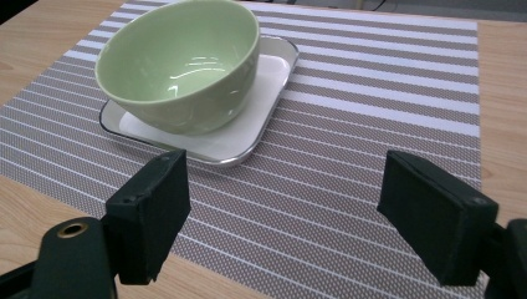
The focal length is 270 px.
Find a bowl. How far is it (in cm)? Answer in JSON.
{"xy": [177, 64], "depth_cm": 26.1}
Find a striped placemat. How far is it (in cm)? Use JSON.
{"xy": [286, 229], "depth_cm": 17.7}
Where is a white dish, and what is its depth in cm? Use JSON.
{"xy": [221, 147], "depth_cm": 21.8}
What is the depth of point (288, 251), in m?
0.169
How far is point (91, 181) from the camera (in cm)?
22.0
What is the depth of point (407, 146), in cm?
19.9
